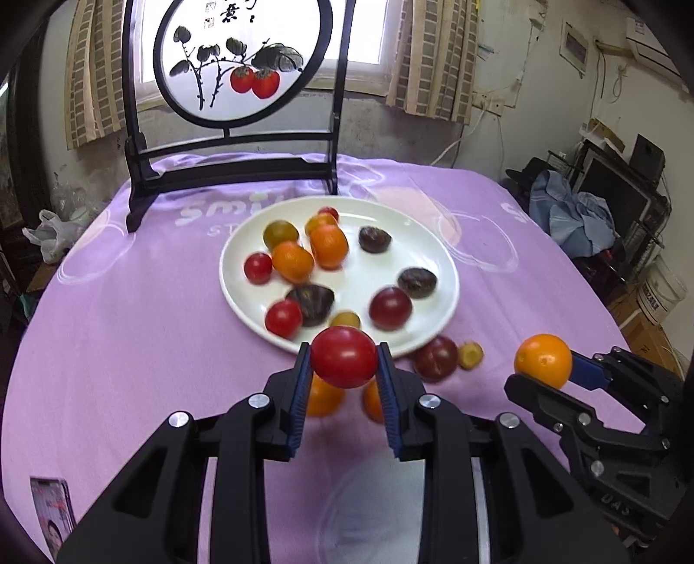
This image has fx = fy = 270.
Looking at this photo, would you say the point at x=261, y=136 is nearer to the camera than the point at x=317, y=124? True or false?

True.

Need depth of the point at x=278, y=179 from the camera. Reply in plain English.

The range from the camera to the point at x=278, y=179 is 41.0 cm.

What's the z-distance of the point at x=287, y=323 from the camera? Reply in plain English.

The camera is separated from the point at x=287, y=323 by 20.3 cm.

